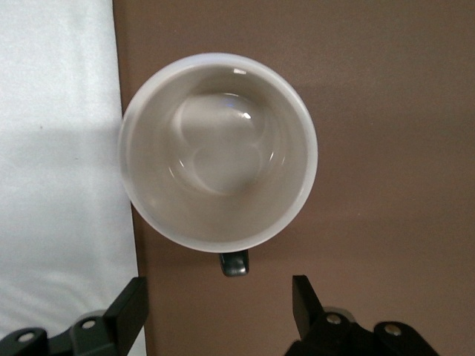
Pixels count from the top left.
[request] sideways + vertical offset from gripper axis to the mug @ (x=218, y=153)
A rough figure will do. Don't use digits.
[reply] four millimetres left and seventy-three millimetres up
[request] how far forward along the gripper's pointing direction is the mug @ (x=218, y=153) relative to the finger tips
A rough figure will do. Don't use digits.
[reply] sixty-six millimetres
